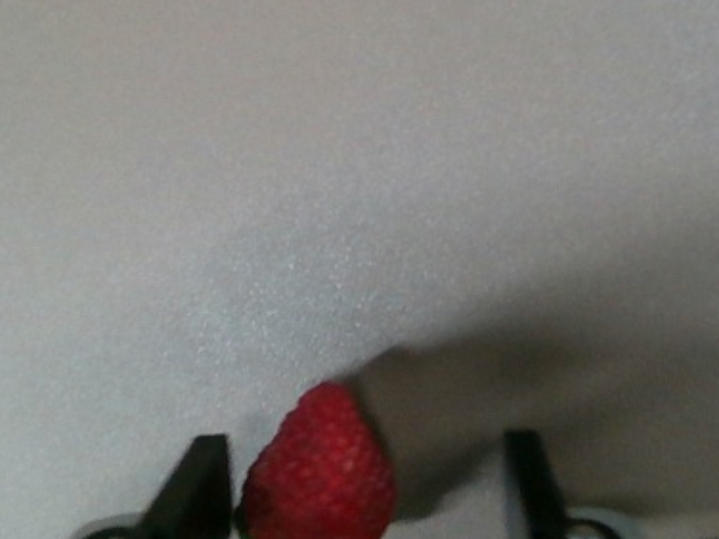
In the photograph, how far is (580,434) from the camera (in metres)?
0.147

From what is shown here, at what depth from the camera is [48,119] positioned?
0.192 meters

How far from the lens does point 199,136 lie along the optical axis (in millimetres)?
173

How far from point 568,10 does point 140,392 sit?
0.451 feet

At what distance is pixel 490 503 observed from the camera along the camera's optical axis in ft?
0.524

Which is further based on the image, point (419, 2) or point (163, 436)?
point (163, 436)

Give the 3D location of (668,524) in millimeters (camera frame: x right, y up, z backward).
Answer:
(60, -49, -144)

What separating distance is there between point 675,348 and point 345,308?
0.069 meters

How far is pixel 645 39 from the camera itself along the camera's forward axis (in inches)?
5.09

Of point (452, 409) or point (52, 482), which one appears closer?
point (452, 409)

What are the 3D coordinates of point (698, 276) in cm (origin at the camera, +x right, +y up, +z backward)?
(6.3, -0.1, -13.3)

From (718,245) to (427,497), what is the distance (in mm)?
81

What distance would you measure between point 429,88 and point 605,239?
0.047 metres

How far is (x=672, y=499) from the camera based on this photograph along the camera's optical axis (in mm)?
142

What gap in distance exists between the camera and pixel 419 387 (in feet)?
0.524

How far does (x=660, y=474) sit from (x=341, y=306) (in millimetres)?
74

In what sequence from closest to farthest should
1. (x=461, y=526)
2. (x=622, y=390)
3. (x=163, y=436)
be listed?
(x=622, y=390), (x=461, y=526), (x=163, y=436)

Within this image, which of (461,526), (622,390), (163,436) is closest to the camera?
(622,390)

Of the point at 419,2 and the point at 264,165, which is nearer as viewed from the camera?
the point at 419,2

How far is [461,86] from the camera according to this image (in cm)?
14.6

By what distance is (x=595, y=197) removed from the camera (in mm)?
139

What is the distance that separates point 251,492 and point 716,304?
0.310 ft

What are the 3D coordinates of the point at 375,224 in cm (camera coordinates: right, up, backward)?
(0.4, 1.0, -16.0)
